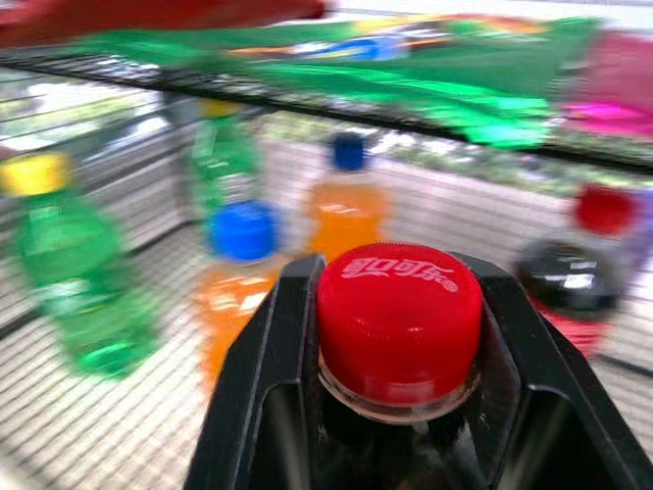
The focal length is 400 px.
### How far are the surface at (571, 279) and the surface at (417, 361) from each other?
Estimated: 20.1 centimetres.

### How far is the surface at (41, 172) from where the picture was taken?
It's about 23.6 centimetres away.

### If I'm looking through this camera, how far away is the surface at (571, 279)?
The camera is 22.2 centimetres from the surface at (571, 279).

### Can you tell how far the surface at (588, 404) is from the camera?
Around 5.8 centimetres.

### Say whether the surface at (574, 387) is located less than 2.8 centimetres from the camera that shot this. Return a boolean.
false

